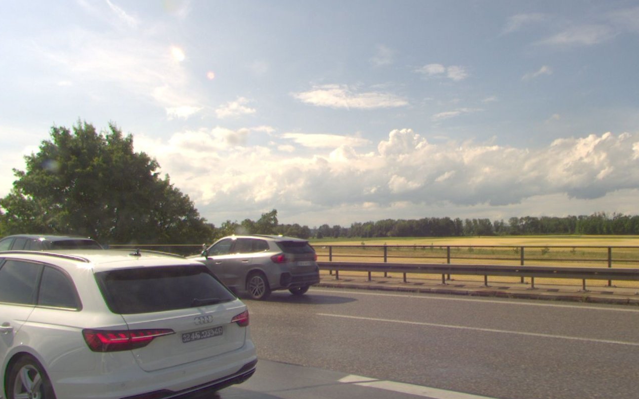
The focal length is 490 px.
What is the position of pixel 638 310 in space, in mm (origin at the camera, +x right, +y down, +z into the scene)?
(6888, 2286, 10009)

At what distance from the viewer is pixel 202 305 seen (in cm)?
402

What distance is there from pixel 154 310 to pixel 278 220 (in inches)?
1223

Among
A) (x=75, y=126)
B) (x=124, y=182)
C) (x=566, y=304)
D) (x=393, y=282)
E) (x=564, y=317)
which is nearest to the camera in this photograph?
(x=564, y=317)

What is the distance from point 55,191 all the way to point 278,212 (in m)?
14.2

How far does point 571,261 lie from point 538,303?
2.86 meters

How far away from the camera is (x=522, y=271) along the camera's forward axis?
1313 centimetres

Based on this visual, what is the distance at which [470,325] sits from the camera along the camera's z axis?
330 inches

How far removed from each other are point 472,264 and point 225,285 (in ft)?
35.4

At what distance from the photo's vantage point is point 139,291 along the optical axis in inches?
165

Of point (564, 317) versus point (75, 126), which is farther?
point (75, 126)

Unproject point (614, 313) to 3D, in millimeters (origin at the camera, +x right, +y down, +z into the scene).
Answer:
(6078, 2247, 9595)

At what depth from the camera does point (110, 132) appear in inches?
1353

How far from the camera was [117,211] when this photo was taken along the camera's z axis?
3217 centimetres

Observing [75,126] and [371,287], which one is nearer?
[371,287]

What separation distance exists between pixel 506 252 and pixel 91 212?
27284 millimetres

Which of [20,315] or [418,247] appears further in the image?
[418,247]

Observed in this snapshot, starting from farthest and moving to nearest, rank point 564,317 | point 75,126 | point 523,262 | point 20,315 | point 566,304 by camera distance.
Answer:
point 75,126 → point 523,262 → point 566,304 → point 564,317 → point 20,315

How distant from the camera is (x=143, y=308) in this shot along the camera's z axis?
3902mm

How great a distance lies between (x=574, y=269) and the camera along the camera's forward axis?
12.2m

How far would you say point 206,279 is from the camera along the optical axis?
4616 mm

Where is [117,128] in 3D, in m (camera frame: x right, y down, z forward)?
(-13.38, -4.49, 34.55)

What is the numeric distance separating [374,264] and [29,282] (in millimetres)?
12061
